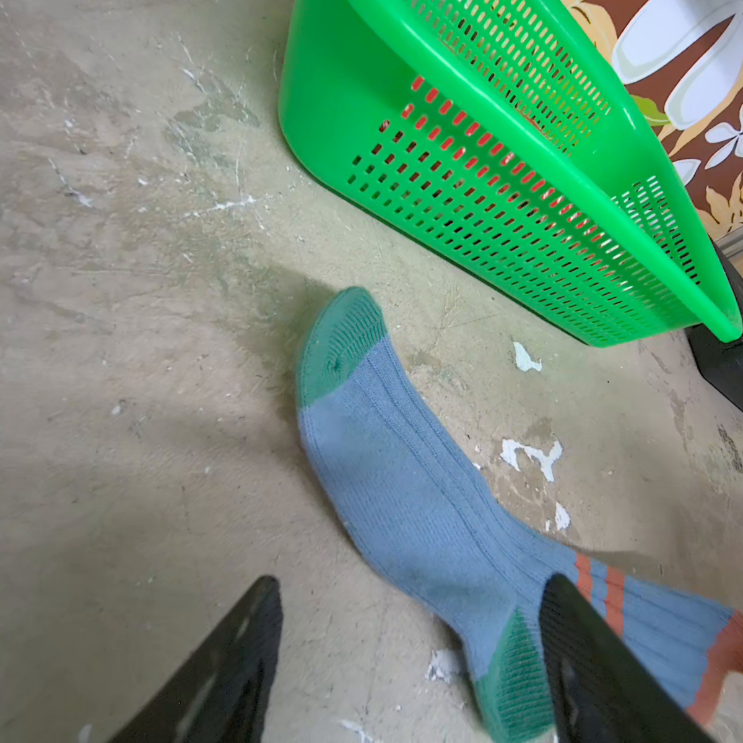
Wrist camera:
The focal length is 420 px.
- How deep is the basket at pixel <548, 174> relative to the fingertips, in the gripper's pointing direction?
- Roughly 12.6 centimeters.
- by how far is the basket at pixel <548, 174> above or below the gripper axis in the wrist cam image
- Up by 7.6 centimeters.
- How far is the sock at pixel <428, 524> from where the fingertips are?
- Roughly 8.0 centimeters.
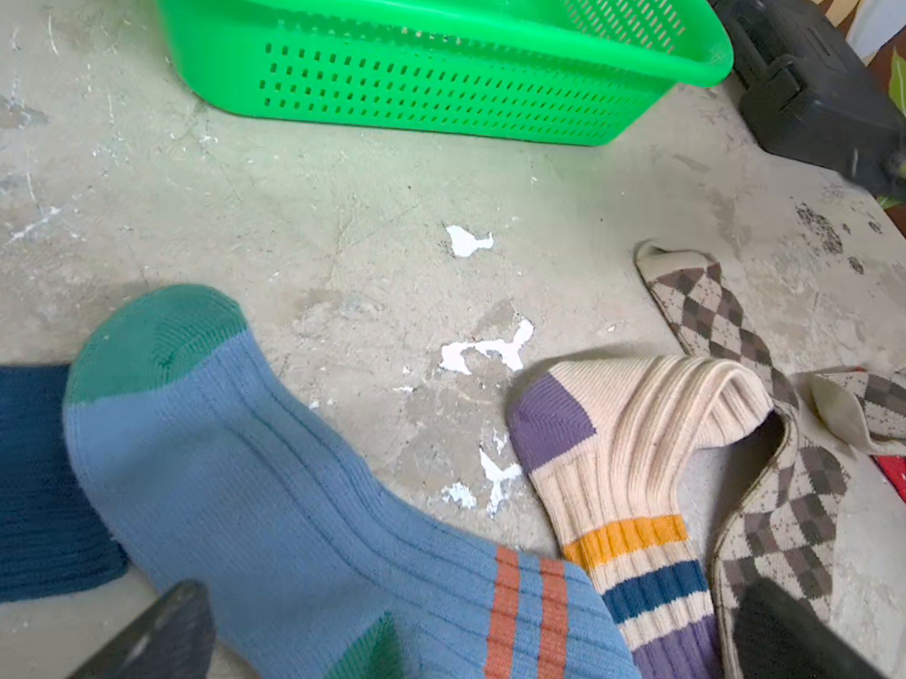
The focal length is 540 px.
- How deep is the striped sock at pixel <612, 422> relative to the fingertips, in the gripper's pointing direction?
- Roughly 15.1 centimeters.
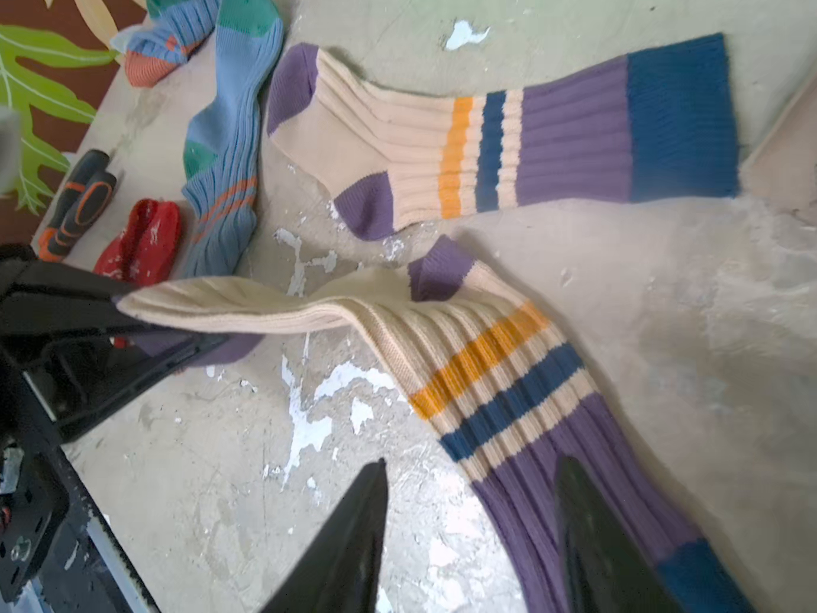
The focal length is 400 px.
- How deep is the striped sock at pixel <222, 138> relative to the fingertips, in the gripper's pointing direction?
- Roughly 29.2 centimeters.
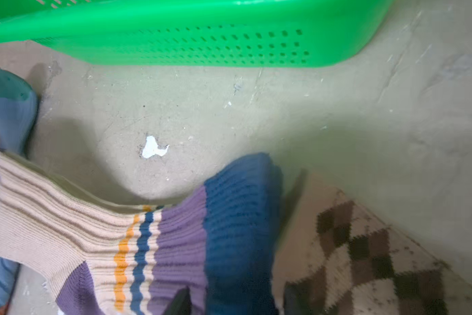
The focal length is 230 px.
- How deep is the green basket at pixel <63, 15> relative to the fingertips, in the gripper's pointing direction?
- Roughly 8.4 centimeters.
